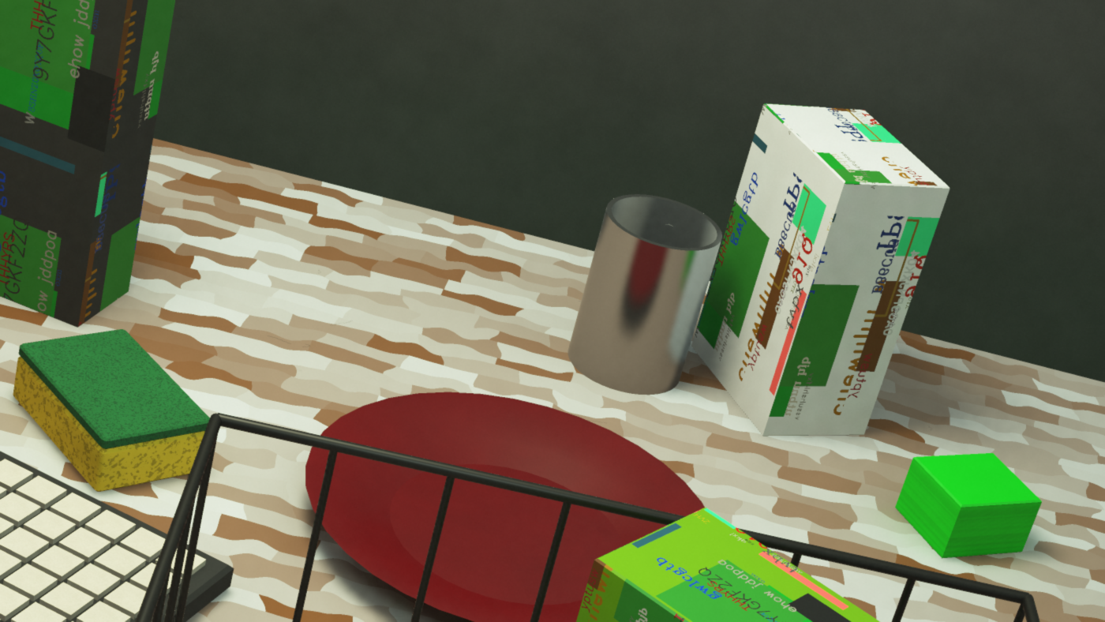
### Give me the depth of the plate at 484,518. Use mm.
1066 mm

### What is the distance between the box at 817,269 and the block at 968,504, measured point to point? Use mm.
148 mm

### distance from camera to the block at 968,504? Use mm.
1128 mm

### How much distance separates the camera from the box at 817,269? Use mm.
1164 mm

### Which is farther from the spot the photo was taken from, point 870,335 or point 31,528?
Point 870,335

### does the sponge at 110,408 sit further than 600 mm away from the lens
(Y/N)
Y

